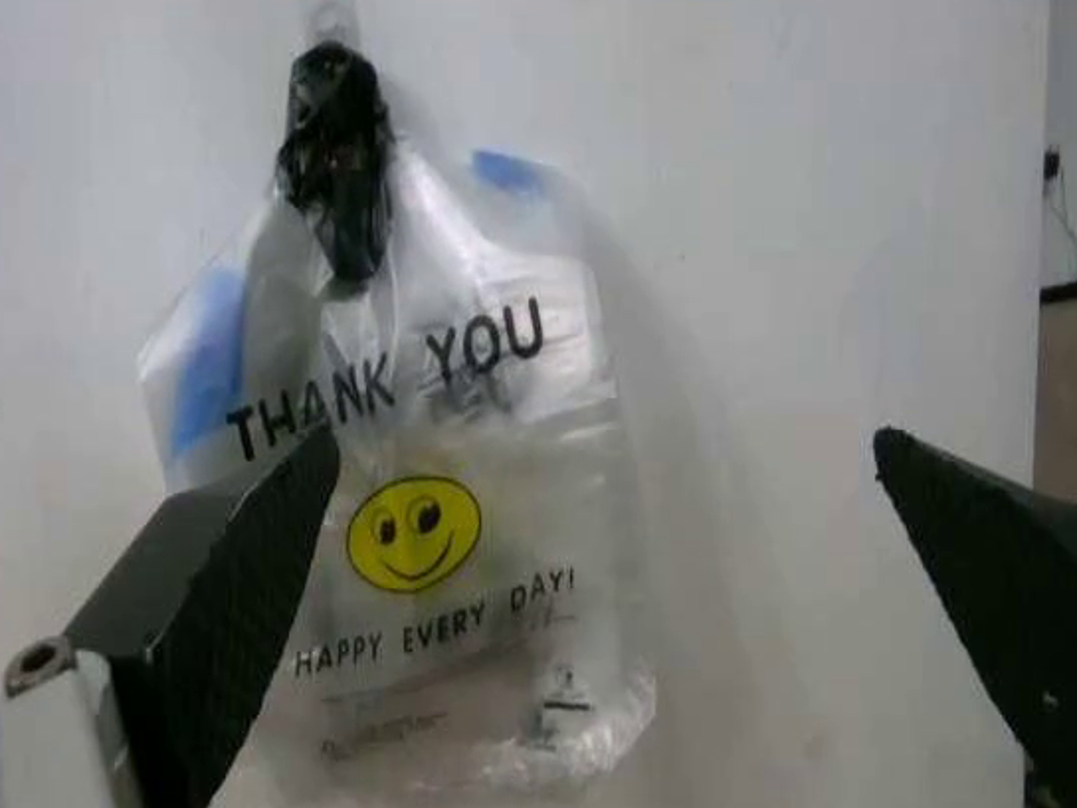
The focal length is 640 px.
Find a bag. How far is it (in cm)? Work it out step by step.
Location: (398, 300)
Edge pixels: (153, 424), (602, 337)
Size in pixels = √((602 - 153)² + (424 - 337)²) = 457 px
True size ≈ 30.5 cm
Depth = focal length · true size / size in pixels = 640 · 30.5 / 457 = 42.7 cm
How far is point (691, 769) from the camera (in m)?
0.56
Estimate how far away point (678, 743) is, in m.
0.56
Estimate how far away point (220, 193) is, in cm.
49.3
